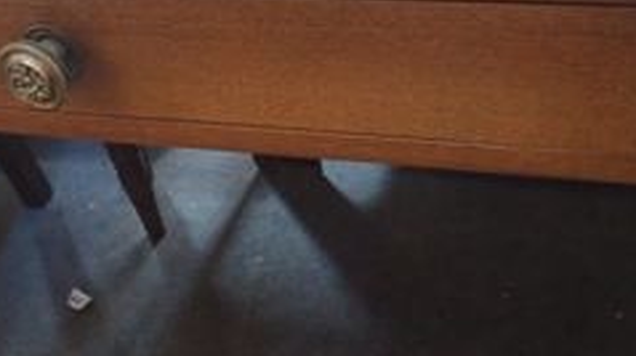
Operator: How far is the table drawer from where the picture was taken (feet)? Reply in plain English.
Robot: The table drawer sits 4.7 ft from the camera.
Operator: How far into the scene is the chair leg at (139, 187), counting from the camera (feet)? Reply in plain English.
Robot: Judging by eye, the chair leg at (139, 187) is 7.9 ft from the camera.
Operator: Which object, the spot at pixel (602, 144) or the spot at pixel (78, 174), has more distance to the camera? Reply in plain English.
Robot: Of the spot at pixel (602, 144) and the spot at pixel (78, 174), the more distant from the viewpoint is the spot at pixel (78, 174).
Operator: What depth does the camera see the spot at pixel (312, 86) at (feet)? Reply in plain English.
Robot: The spot at pixel (312, 86) has a depth from the camera of 4.6 ft.
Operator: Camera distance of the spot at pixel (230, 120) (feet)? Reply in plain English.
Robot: The distance between the lens and the spot at pixel (230, 120) is 4.8 ft.
